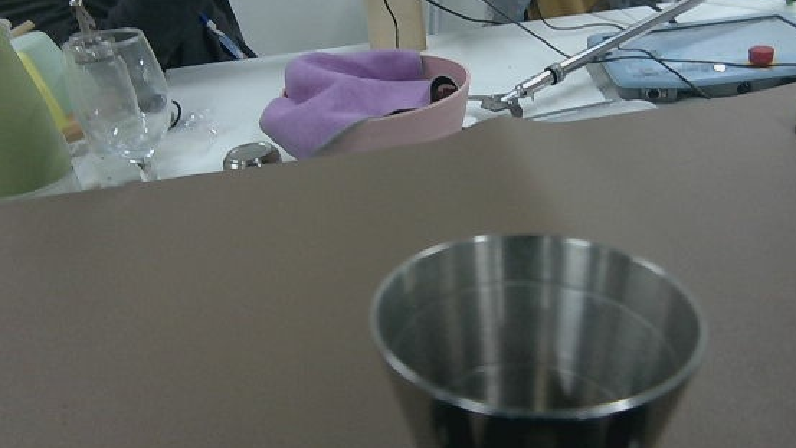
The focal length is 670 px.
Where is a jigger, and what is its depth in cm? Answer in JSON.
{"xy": [541, 356], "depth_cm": 22.2}
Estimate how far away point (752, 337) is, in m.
0.30
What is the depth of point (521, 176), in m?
0.46
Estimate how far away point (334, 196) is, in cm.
46.2
